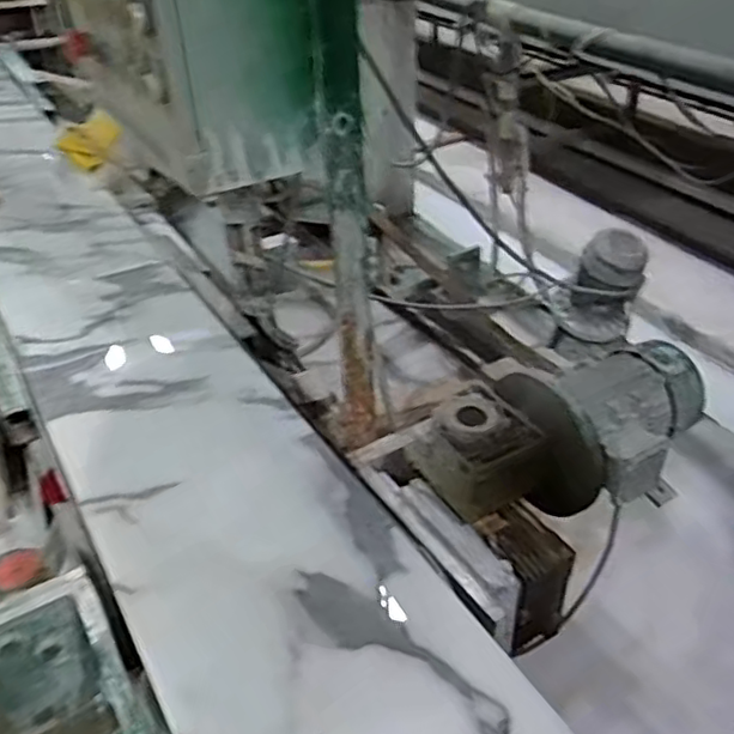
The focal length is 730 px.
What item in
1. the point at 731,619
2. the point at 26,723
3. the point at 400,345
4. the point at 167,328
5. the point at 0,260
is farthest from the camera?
the point at 400,345

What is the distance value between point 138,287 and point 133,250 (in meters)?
0.16

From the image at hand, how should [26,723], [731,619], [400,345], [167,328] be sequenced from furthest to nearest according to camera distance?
[400,345]
[731,619]
[167,328]
[26,723]

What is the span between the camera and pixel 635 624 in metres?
1.55

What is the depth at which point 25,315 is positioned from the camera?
4.132 ft

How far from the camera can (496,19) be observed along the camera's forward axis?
225.0 centimetres

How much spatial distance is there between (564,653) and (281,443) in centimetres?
91.5

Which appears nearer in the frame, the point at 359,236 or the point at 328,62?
the point at 328,62

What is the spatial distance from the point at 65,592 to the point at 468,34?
219.7 cm

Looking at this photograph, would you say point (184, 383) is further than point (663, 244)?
No

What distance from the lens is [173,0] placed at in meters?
0.68

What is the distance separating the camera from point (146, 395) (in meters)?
1.08

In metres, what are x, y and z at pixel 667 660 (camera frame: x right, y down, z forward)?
(0.624, 0.609, 1.513)

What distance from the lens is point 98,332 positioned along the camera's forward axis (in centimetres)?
121.1

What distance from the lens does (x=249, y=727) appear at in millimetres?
688

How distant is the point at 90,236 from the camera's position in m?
1.52

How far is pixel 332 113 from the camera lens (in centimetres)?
80.2

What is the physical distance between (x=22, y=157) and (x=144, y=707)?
150.6 cm

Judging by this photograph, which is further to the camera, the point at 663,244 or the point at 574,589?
the point at 663,244

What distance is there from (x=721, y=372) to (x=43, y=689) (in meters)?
2.13

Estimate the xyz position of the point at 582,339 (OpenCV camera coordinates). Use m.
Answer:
(0.542, -0.069, 1.823)

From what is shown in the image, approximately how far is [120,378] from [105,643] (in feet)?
1.39

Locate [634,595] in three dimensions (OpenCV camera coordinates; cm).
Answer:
(57.7, 49.3, 157.2)
